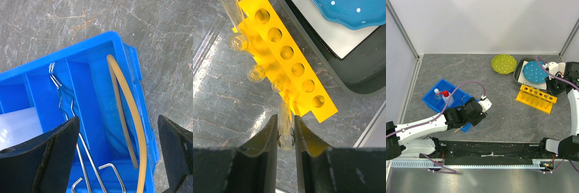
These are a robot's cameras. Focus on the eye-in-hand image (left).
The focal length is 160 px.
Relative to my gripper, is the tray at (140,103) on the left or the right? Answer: It's right for the tray at (140,103).
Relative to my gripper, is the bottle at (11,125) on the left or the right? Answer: It's left for the bottle at (11,125).
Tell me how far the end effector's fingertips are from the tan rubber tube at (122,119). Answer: The tan rubber tube at (122,119) is 116 mm away.
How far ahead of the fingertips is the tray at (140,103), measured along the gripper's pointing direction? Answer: 39 mm from the fingertips.
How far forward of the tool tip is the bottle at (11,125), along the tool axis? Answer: Still 41 mm.
